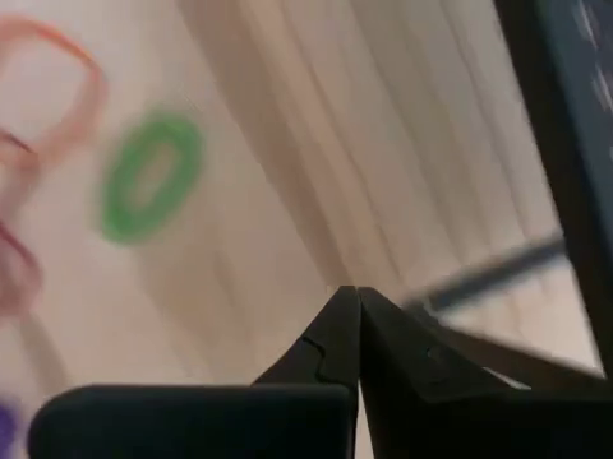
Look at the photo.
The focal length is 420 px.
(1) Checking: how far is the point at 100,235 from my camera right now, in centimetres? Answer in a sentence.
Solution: The z-distance from the camera to the point at 100,235 is 18.7 cm.
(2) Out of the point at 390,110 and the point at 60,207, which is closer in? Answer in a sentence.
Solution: Checking the point at 390,110 against the point at 60,207, the one with less depth is the point at 60,207.
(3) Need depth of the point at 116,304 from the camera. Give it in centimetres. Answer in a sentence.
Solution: The point at 116,304 is at a depth of 18.7 cm.
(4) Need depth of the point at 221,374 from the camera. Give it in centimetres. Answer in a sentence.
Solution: In this image, the depth of the point at 221,374 is roughly 19.6 cm.
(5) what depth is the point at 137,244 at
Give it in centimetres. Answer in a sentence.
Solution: Along the camera's viewing axis, the point at 137,244 is 19.0 cm out.
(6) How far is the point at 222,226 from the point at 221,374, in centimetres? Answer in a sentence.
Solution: The estimated distance from the point at 221,374 to the point at 222,226 is 7.0 cm.
